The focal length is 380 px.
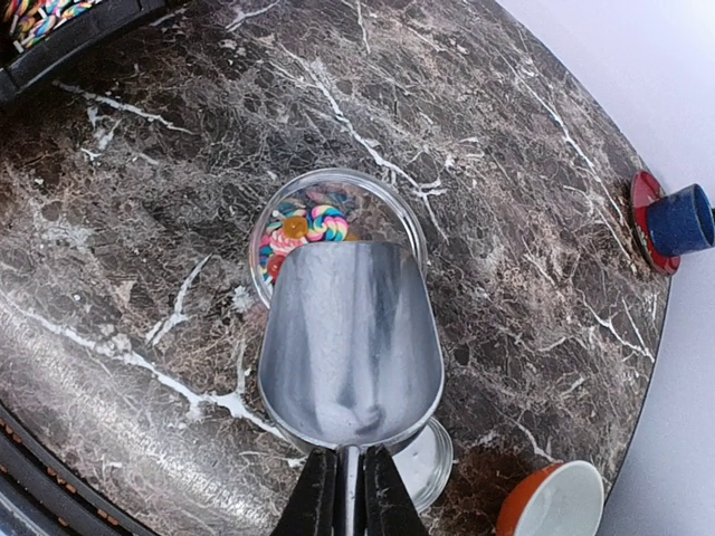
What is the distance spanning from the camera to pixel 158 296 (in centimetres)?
23.1

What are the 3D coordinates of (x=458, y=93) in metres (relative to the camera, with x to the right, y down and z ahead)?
(0.115, -0.180, 0.354)

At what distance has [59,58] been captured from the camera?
15.7 centimetres

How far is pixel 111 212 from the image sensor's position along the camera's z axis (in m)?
0.230

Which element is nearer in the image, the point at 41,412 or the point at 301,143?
the point at 41,412

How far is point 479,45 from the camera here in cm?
38.7

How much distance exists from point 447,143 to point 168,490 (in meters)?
0.360

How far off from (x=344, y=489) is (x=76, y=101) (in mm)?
325

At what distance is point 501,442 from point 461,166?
248 mm

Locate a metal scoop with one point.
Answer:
(352,341)

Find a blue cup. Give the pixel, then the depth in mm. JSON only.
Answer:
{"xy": [677, 219], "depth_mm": 368}

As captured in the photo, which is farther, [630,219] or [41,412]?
[630,219]

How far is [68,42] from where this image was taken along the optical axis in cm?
15.6

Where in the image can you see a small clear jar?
(397, 219)

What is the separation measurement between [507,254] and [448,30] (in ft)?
0.882

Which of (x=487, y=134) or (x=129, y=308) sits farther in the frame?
(x=487, y=134)

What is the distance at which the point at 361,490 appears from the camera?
0.235ft

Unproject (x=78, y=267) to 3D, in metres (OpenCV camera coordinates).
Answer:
(-0.182, -0.001, 0.216)

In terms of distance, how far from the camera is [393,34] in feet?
1.135

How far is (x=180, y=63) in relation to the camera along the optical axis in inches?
10.53

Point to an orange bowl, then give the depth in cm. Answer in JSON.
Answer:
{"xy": [560, 503], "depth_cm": 26.0}
